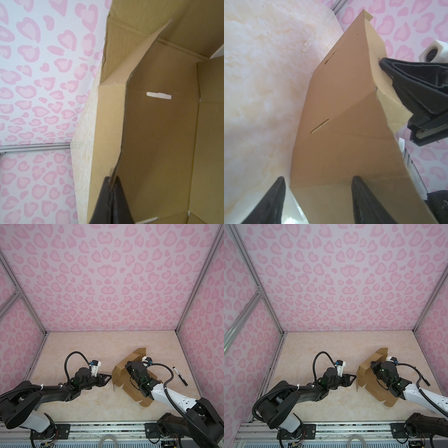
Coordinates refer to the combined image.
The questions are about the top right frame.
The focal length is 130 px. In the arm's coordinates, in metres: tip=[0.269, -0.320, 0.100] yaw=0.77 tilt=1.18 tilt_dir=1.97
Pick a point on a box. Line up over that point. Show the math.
Box: at (337, 116)
Spot straight below the gripper: (265, 190)
Gap right in the image ~ 0.018 m
Gap up in the image ~ 0.057 m
Image right, in the arm's axes = (cos(yaw), sin(yaw)) = (cos(0.77), sin(0.77)) = (0.718, 0.696)
Image up, in the arm's axes = (-sin(yaw), cos(yaw)) = (-0.696, 0.718)
Move = gap right * image right + gap up * image up = 0.018 * (0.718, 0.696) + 0.057 * (-0.696, 0.718) = (-0.027, 0.053) m
Goal = tip + move = (0.269, -0.320) + (-0.027, 0.053) = (0.242, -0.267) m
Distance to move = sqrt((-0.027)**2 + 0.053**2) = 0.059 m
Lined up already (within 0.02 m)? 0.059 >= 0.02, so no
